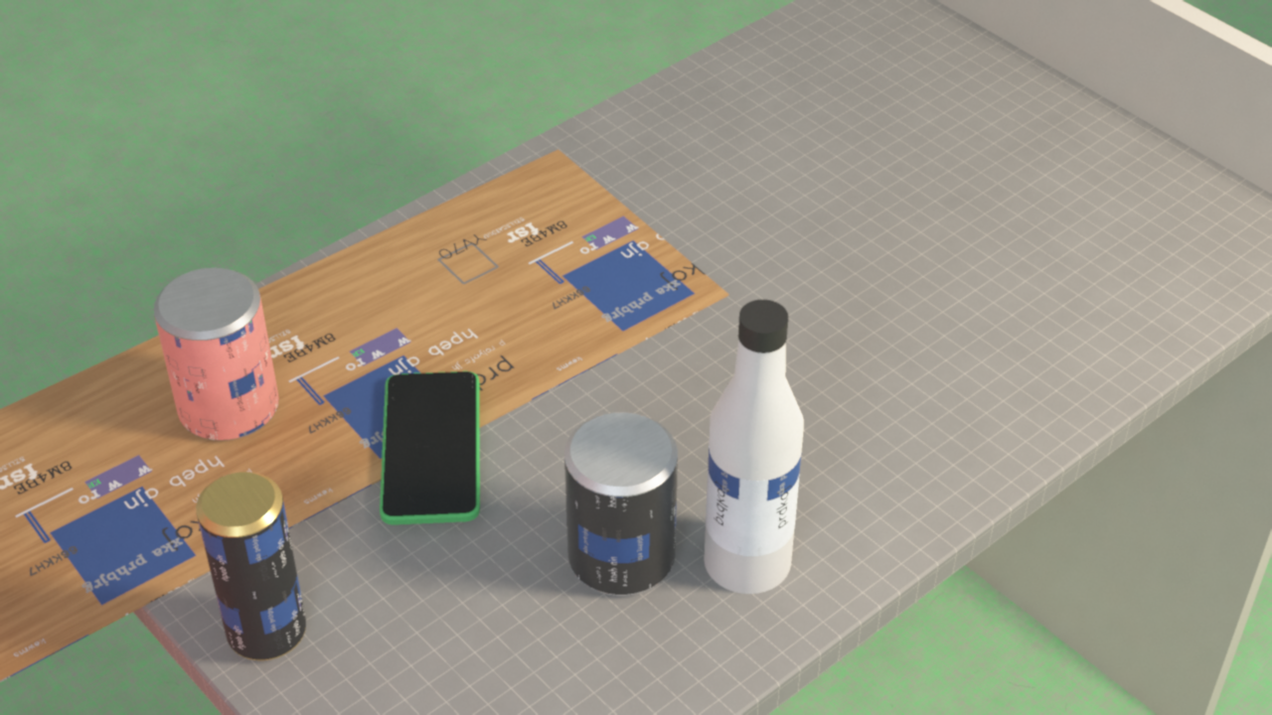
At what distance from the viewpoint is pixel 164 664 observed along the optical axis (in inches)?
83.50

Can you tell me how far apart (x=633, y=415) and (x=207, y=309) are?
31.4 cm

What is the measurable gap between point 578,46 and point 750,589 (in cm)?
176.7

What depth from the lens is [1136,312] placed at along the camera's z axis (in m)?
1.510

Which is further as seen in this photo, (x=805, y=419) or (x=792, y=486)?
(x=805, y=419)

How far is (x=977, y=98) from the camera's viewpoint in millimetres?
1706

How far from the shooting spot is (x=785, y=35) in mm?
1774

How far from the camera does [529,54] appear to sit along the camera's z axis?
293.3 centimetres

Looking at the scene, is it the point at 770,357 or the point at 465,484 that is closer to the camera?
the point at 770,357

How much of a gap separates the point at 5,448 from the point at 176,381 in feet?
0.467

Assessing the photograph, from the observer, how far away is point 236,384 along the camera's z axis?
1.369 m

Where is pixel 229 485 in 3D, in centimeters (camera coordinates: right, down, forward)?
(-25.3, 7.9, 120.1)

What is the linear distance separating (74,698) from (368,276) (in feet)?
2.644

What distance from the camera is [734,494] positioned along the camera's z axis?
4.079 ft

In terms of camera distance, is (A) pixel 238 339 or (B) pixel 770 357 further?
(A) pixel 238 339

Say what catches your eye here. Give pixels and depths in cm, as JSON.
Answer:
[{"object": "can", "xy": [621, 502], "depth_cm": 123.7}]

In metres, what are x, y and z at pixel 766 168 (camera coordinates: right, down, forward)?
(0.111, -0.160, 1.636)

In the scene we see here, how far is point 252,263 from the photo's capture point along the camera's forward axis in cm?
259.2
